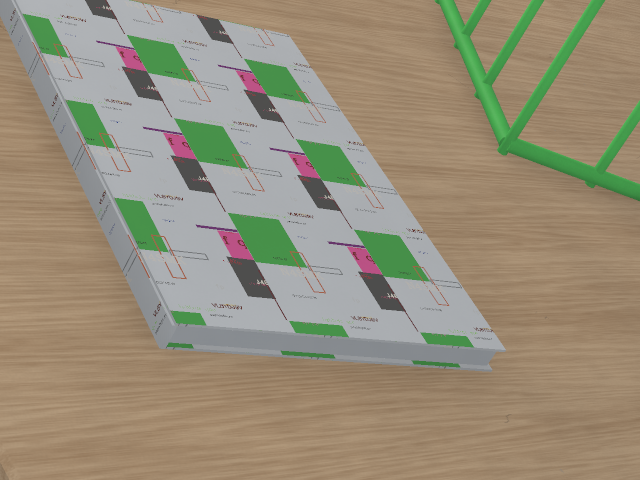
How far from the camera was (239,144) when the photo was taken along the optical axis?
579 millimetres

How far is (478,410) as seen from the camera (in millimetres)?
531

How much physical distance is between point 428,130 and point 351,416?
23.1 centimetres

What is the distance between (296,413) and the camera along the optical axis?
1.580 feet

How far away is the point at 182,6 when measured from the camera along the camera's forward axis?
26.74 inches

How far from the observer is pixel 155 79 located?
1.934 ft

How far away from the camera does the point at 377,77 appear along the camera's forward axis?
716 millimetres

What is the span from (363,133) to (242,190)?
0.399 feet

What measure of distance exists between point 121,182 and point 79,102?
0.045m

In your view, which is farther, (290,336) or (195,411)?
(290,336)

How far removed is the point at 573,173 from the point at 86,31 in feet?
0.811

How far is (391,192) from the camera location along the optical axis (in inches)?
23.86

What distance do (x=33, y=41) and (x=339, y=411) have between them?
0.185 m

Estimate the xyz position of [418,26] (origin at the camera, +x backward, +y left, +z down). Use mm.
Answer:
(-792, -50, -108)

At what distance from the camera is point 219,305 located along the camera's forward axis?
48.9 centimetres

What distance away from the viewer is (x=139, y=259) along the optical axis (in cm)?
49.1

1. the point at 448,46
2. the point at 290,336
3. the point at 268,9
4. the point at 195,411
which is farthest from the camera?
the point at 448,46

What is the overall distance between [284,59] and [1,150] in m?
0.170

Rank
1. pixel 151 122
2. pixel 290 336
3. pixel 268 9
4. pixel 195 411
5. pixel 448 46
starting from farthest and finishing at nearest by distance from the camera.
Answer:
pixel 448 46, pixel 268 9, pixel 151 122, pixel 290 336, pixel 195 411

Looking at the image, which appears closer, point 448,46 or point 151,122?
point 151,122

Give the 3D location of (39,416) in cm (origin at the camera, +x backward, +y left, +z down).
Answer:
(-42.6, 7.6, 4.8)

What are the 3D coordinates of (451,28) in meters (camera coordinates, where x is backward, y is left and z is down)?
(-0.799, -0.067, -0.108)

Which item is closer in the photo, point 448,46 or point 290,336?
point 290,336
